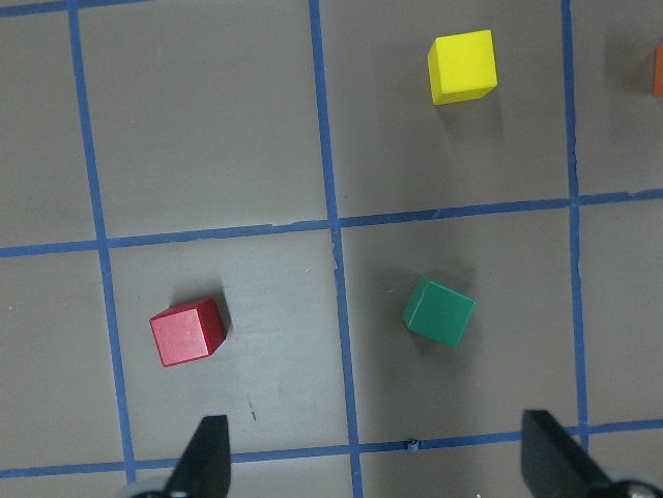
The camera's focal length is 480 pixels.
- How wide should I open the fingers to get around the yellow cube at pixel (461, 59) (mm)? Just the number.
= 60
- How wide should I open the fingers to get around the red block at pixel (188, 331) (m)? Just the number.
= 0.066
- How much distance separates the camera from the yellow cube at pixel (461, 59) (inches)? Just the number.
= 16.8
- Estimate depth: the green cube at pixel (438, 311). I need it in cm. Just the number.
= 44.4
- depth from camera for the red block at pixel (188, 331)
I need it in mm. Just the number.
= 452
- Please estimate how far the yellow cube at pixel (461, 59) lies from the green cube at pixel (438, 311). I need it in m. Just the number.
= 0.228
